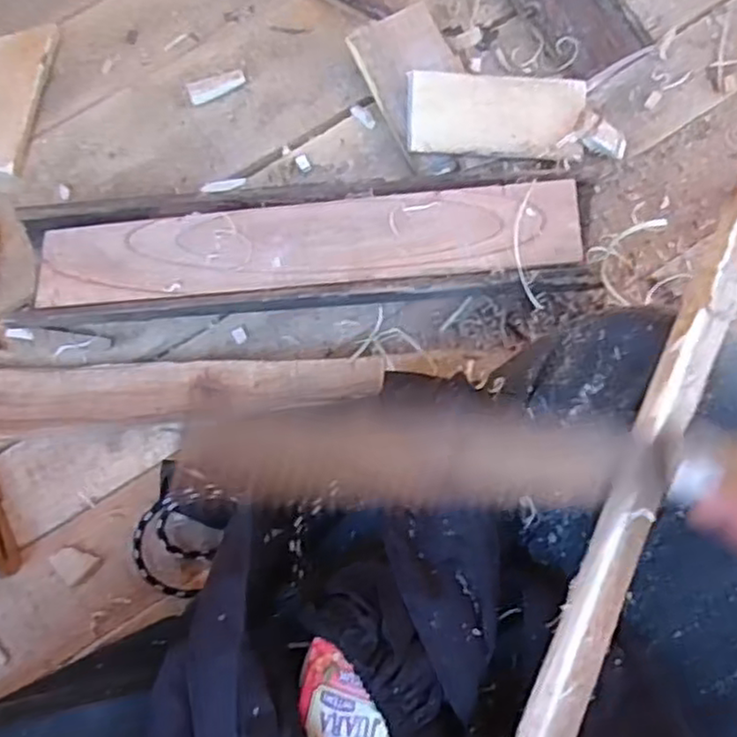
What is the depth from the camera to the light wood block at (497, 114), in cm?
54.2
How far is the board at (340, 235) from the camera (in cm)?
48.8
